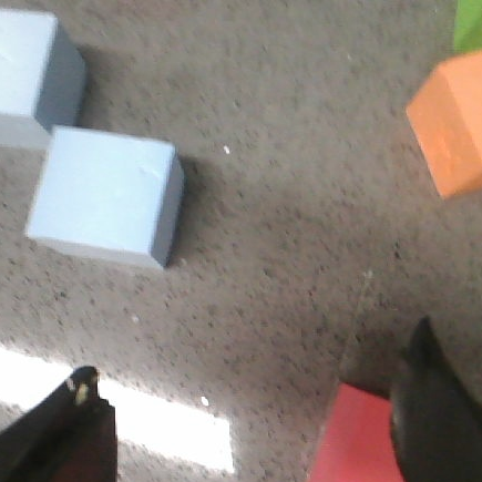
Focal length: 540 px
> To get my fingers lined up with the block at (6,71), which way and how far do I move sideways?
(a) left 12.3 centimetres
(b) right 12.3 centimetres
a
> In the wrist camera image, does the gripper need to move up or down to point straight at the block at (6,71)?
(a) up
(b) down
a
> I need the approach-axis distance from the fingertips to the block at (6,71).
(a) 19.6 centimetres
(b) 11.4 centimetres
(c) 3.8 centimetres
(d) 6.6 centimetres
a
